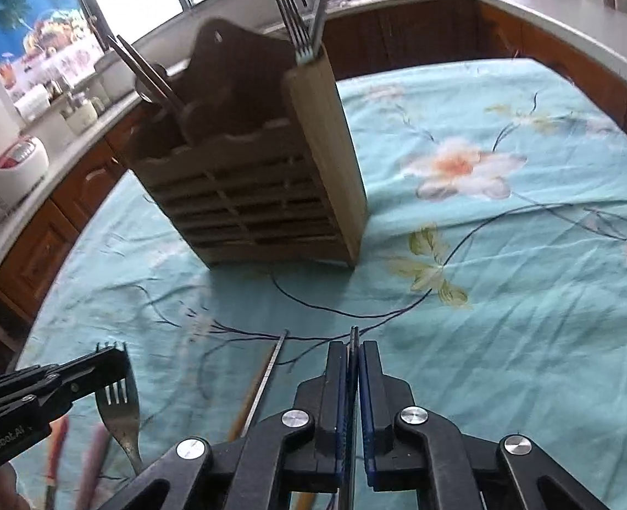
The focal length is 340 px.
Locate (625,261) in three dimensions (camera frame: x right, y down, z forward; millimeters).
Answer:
(205, 3, 154)

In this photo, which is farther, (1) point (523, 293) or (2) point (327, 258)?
(2) point (327, 258)

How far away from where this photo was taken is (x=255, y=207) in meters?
0.22

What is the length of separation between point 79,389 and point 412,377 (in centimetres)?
18.4

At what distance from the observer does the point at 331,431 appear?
0.238ft

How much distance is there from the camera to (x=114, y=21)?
160.4 centimetres

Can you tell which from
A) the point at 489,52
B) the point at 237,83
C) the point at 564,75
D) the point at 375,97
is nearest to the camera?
the point at 237,83

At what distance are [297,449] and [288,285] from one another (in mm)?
178

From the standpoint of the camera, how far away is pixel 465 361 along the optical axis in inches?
6.48

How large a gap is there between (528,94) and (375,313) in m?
0.34

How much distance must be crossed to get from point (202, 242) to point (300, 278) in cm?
9.0

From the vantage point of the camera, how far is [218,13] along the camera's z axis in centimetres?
148.9

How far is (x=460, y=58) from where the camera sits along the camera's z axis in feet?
3.38

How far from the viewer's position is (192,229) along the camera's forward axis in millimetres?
262

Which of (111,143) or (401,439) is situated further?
(111,143)

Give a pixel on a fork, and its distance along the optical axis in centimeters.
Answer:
(122, 409), 16.1 centimeters

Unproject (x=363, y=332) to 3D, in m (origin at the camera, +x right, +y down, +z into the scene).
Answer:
(0.030, 0.047, 0.200)

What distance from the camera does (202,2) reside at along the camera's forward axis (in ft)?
4.86
